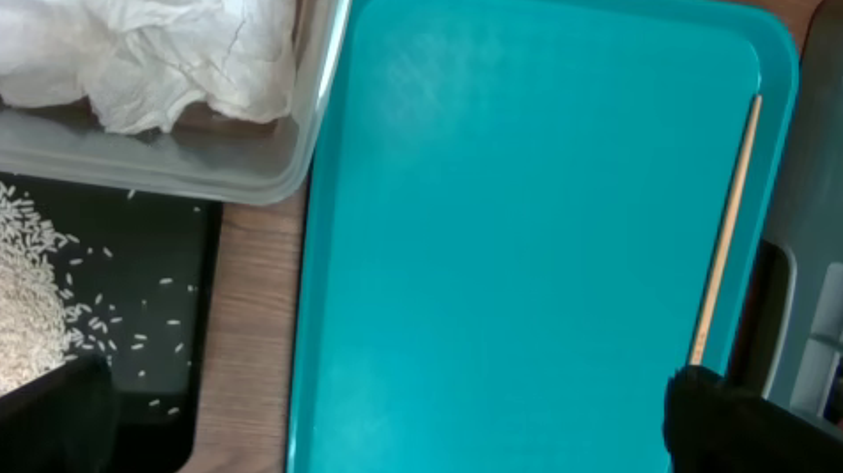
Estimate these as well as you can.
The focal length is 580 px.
Q: Straight-line distance, gripper fingertips to the teal tray at (542,91)?
A: About 285 mm.
